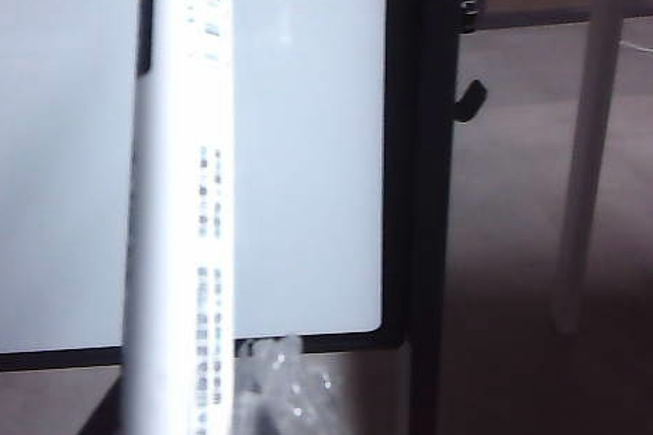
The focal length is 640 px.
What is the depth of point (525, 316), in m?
1.39
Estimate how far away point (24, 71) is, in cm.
37.1
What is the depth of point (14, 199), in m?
0.41
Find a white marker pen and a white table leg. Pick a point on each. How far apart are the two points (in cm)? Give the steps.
White marker pen: pixel (179, 292), depth ≈ 7.8 cm
White table leg: pixel (598, 73), depth ≈ 112.7 cm
Offset in the image plane ≈ 63.4 cm
Depth offset = 112.7 - 7.8 = 104.9 cm
Straight-line distance = √(offset in the image plane² + depth offset²) = √(63.4² + 104.9²) = 122.6 cm
